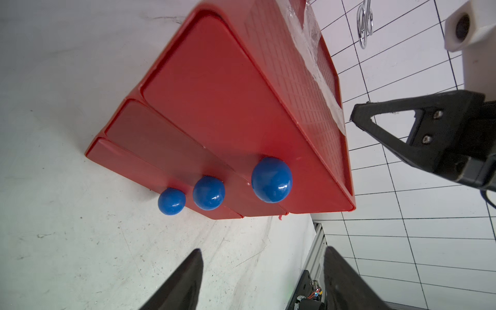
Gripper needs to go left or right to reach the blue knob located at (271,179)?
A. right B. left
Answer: A
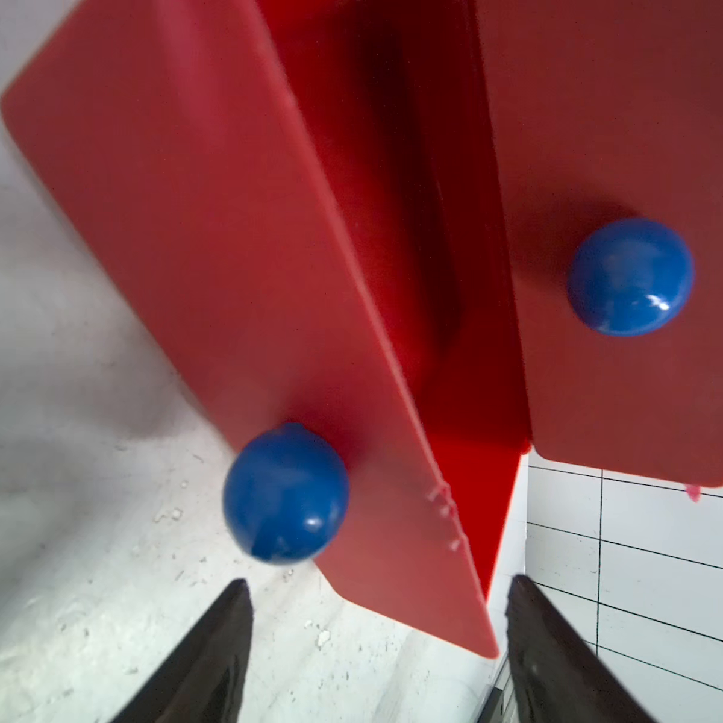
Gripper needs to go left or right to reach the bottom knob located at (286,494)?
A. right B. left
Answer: B
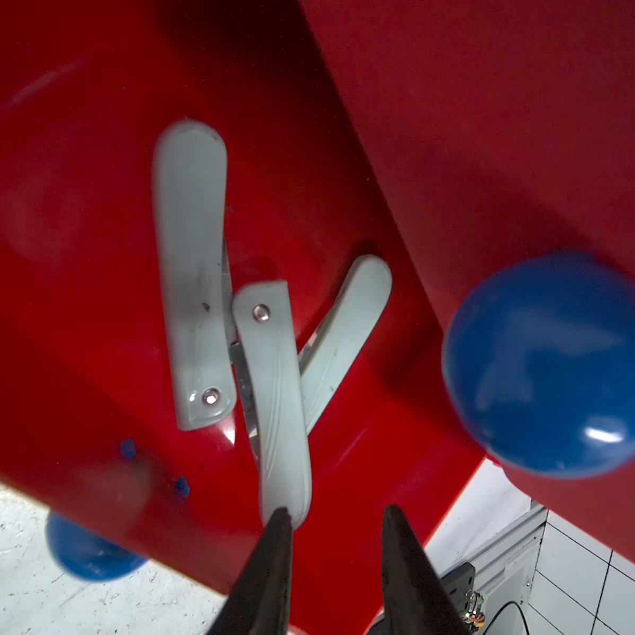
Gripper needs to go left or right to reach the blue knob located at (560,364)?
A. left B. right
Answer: B
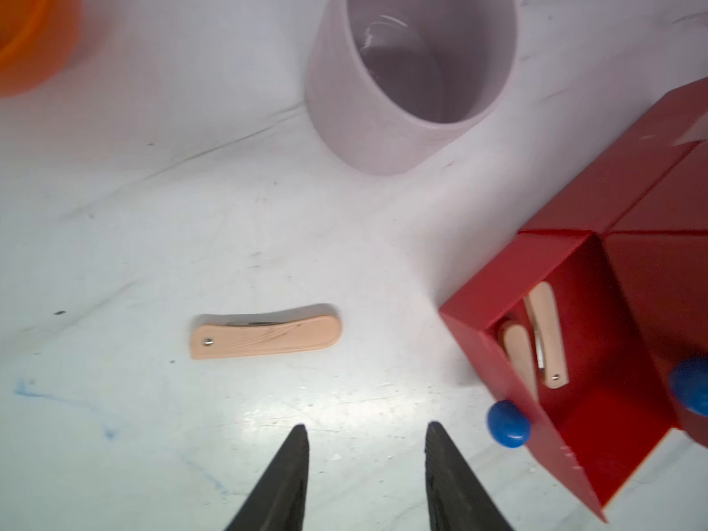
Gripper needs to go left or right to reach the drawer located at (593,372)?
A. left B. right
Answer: B
